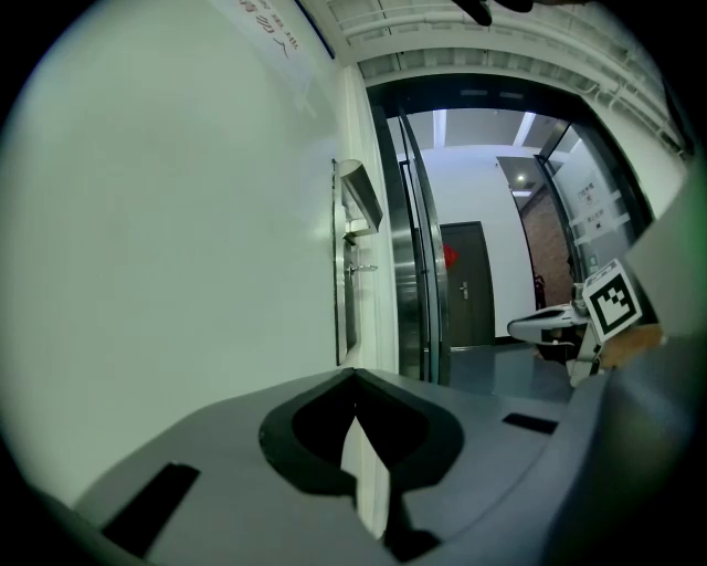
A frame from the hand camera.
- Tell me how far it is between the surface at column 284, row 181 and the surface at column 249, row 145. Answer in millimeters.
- 48 mm
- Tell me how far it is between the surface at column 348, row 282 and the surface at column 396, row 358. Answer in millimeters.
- 222 mm
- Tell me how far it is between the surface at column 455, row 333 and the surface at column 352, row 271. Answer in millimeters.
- 3132 mm
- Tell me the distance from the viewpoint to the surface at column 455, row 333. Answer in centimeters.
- 264.0 cm
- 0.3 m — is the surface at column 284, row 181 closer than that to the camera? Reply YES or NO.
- YES
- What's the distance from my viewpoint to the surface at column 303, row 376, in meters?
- 0.148 m
